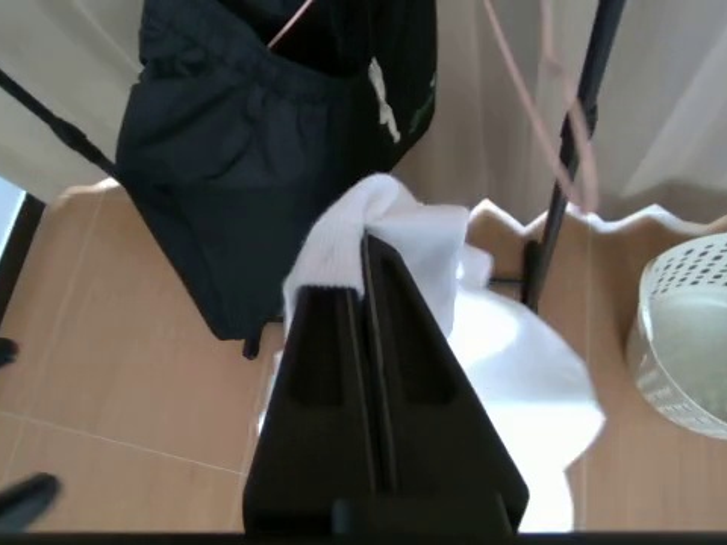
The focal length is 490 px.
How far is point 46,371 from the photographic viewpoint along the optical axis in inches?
62.00

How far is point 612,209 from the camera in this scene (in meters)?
1.239

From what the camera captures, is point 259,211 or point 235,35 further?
point 259,211

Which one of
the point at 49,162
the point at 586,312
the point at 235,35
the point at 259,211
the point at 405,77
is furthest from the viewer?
the point at 49,162

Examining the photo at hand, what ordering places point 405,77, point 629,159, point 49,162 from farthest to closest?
point 49,162 → point 629,159 → point 405,77

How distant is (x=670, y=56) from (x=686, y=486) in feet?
2.875

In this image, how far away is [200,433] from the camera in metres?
1.371

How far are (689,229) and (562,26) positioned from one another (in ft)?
2.607

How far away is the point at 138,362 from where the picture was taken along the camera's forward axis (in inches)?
59.39

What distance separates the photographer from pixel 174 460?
1.352 metres

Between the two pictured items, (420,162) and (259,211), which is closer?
(259,211)

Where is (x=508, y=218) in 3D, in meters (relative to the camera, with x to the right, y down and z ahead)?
(0.391, -0.146, 1.372)

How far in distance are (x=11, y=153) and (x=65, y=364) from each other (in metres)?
0.719

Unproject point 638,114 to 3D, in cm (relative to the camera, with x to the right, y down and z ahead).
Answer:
(49.4, -28.6, 92.6)

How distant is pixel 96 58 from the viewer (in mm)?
973

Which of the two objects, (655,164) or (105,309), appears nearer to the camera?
(655,164)

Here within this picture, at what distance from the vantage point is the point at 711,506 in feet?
3.544

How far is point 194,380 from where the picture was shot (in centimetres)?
144.1

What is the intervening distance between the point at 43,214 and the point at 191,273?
1722 mm

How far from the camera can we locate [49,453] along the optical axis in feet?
4.745

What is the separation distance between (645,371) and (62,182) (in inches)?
71.68

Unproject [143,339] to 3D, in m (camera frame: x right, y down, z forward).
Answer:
(-0.718, 0.221, 1.541)

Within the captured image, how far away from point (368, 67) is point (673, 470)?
110.1 cm
